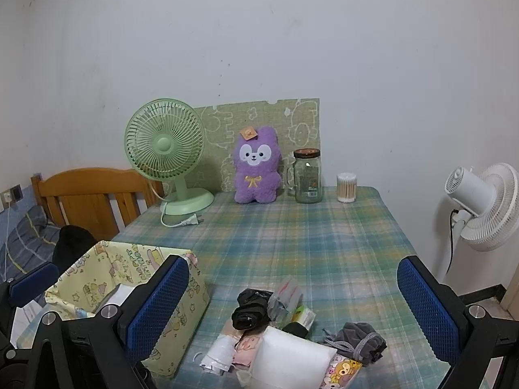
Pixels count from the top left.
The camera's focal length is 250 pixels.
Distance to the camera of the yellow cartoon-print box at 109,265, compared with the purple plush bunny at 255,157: closer.
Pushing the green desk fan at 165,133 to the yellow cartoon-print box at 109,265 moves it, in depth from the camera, closer
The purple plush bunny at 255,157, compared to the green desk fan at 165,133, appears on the right side in the image.
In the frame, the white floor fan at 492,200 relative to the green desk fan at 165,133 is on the right.
